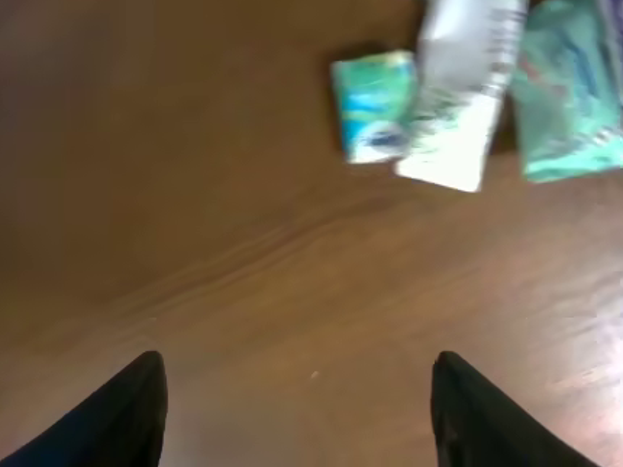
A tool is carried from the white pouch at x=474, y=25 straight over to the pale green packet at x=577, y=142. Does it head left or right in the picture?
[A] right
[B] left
A
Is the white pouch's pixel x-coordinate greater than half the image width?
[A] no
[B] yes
B
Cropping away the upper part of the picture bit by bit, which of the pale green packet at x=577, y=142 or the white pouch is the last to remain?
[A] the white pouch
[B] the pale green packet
B
